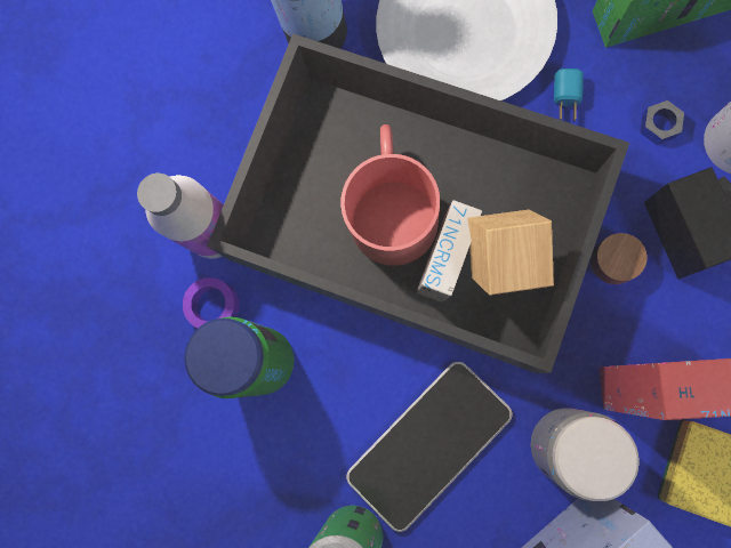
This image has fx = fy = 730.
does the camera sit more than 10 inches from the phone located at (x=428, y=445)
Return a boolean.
True
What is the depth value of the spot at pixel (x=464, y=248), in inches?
23.5
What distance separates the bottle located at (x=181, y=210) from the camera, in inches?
22.3
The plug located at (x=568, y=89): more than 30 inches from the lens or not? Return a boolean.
False
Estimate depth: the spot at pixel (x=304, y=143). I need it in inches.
27.4
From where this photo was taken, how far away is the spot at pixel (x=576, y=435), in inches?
21.0
